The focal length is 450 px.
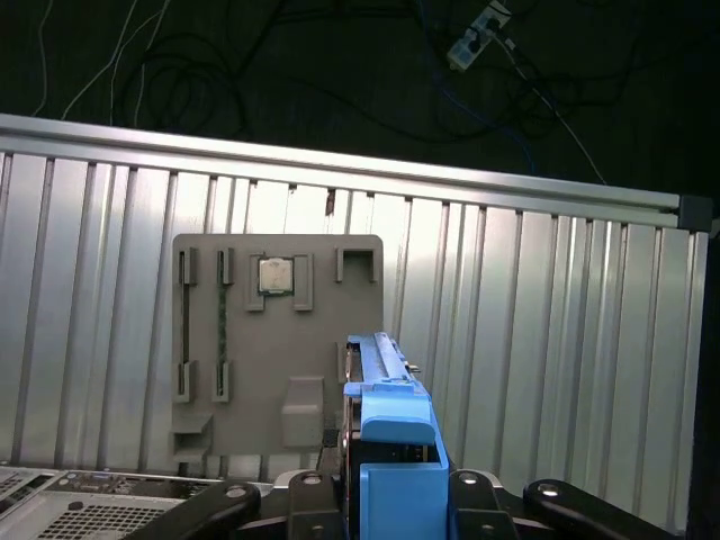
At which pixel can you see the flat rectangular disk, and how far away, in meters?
(388,422), 0.109 meters

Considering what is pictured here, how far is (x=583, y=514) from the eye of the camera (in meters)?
0.096

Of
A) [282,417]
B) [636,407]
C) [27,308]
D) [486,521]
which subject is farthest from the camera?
[636,407]

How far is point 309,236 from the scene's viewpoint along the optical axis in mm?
443

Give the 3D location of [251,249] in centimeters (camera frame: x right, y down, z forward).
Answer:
(-10.6, -2.6, 43.4)

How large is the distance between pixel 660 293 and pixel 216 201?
481mm

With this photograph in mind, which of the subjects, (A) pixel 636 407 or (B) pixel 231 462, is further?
(A) pixel 636 407

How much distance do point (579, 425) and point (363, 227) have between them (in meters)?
0.310

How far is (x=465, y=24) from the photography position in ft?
4.271

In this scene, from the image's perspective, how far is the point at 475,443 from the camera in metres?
0.460

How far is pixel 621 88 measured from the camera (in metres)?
1.339

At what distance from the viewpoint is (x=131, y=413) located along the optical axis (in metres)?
0.436

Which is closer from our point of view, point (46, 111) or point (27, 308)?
point (27, 308)

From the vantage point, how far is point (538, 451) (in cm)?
46.4

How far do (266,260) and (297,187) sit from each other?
0.272ft

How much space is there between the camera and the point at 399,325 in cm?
45.7

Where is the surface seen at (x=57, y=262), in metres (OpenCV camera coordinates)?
(-0.297, -0.013, 0.433)

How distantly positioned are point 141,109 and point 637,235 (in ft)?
4.218
